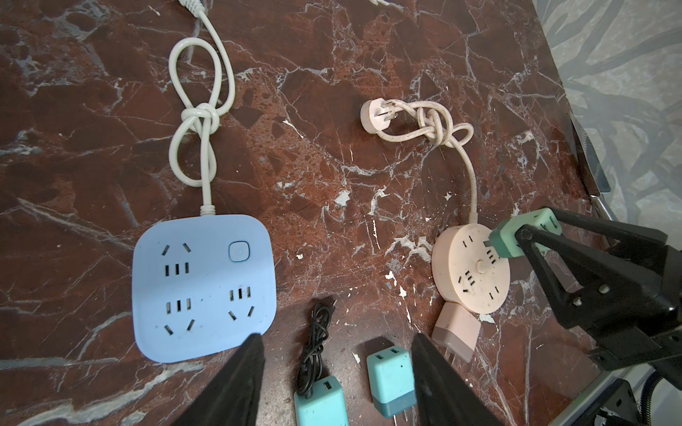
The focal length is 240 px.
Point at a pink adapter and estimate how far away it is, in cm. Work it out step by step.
Location: (455, 329)
Opposite edges: (449, 349), (467, 310)
Span in the image = √((467 − 449)² + (349 − 310)²) = 43 px
Physical span ≈ 4.5 cm
Depth = focal length × physical span / span in the image = 240 × 4.5 / 43 = 25.1 cm
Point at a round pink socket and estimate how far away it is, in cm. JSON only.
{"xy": [471, 272], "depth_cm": 28.3}
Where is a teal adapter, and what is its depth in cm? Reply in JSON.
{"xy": [320, 402], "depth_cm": 19.9}
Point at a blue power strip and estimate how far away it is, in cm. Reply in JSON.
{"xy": [203, 288], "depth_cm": 18.3}
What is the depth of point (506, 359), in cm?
31.5
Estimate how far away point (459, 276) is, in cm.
27.6
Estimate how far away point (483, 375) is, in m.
0.298
